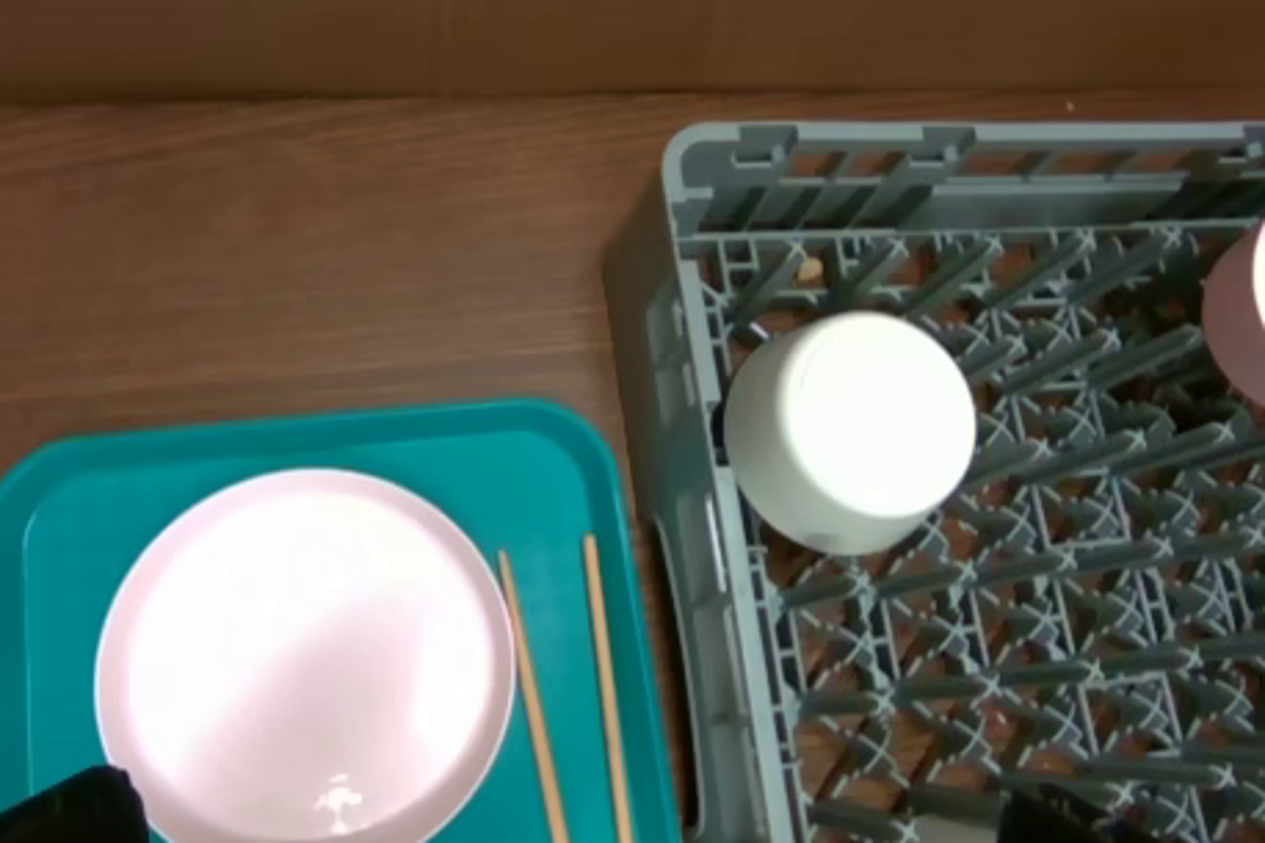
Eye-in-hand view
will need to grip the small white cup located at (852, 413), how wide is it
Answer: 4.4 inches.
Estimate the true distance between the small white cup located at (852, 413) and the pale pink plate located at (305, 678).
Answer: 11.1 inches.
what is distance of the pale pink plate to the camera
Answer: 16.7 inches.
depth of the small white cup located at (852, 413)
Answer: 15.7 inches.
